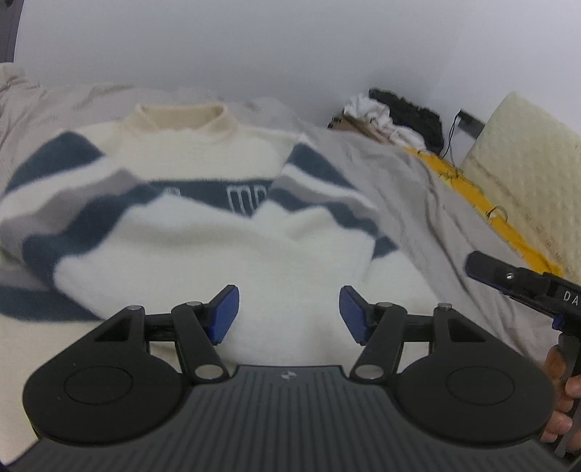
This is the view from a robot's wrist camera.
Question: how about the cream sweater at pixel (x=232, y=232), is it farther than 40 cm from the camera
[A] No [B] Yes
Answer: A

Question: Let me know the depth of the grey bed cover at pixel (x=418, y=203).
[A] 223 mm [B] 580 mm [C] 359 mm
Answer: B

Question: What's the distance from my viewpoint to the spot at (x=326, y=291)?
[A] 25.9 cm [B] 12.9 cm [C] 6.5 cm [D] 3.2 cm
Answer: A

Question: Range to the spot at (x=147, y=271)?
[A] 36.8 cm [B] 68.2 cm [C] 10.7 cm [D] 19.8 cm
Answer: D

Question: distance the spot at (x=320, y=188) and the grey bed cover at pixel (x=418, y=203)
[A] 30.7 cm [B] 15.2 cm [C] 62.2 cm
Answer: A

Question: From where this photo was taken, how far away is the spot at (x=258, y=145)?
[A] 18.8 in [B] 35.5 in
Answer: A

